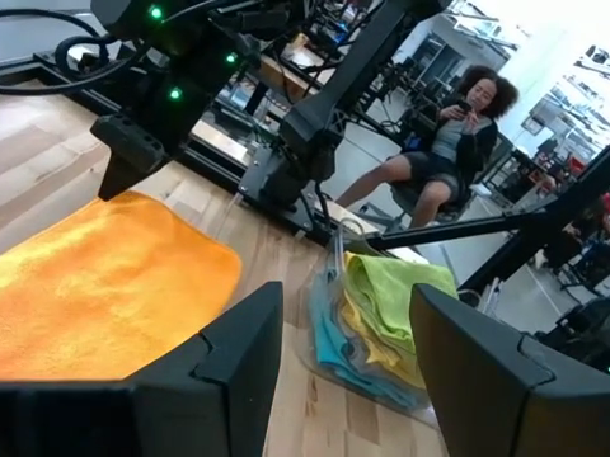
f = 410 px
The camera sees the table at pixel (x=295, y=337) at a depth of 450 millimetres.
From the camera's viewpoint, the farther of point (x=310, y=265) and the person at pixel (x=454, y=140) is the person at pixel (x=454, y=140).
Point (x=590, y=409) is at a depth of 45 millimetres.
